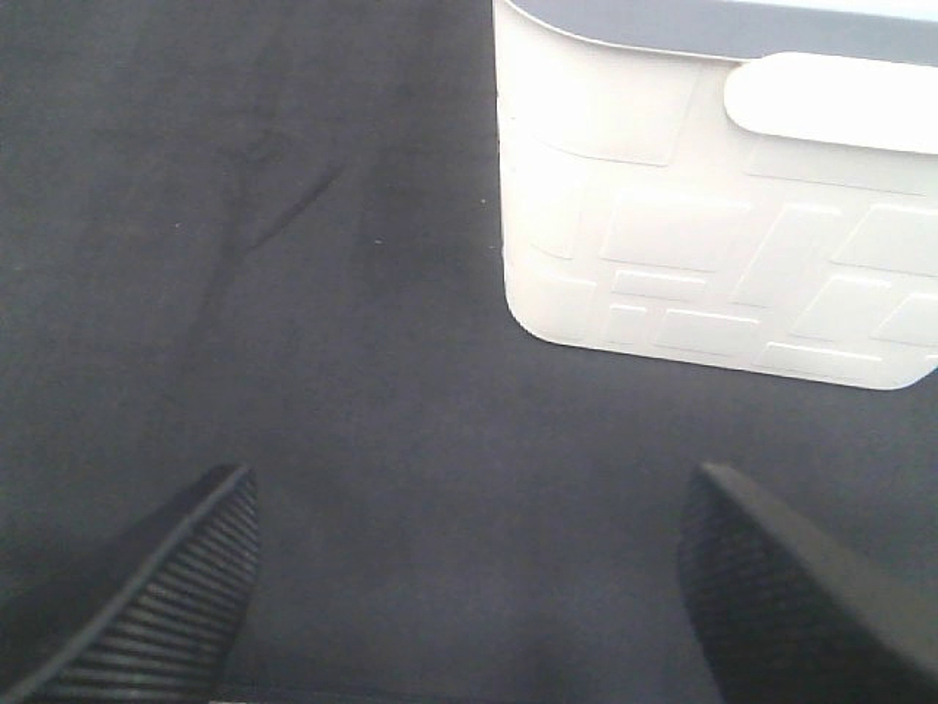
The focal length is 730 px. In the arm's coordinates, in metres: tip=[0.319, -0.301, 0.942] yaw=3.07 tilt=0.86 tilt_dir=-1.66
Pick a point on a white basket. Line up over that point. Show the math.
White basket: at (689, 236)
Where the gripper would land: (446, 642)
Offset right in the image ≈ 0.088 m
Offset up in the image ≈ 0.131 m
Image right, in the arm's axes = (cos(yaw), sin(yaw)) = (cos(3.07), sin(3.07)) = (-0.997, 0.072)
Image up, in the arm's axes = (-sin(yaw), cos(yaw)) = (-0.072, -0.997)
Move = offset right × image right + offset up × image up = 0.088 × (-0.997, 0.072) + 0.131 × (-0.072, -0.997) = (-0.097, -0.124) m
Target = tip + move = (0.319, -0.301) + (-0.097, -0.124) = (0.222, -0.425) m
Length of the move = √((-0.097)² + (-0.124)²) = 0.157 m
Already lined up (within 0.02 m)? 0.157 ≥ 0.02, so no
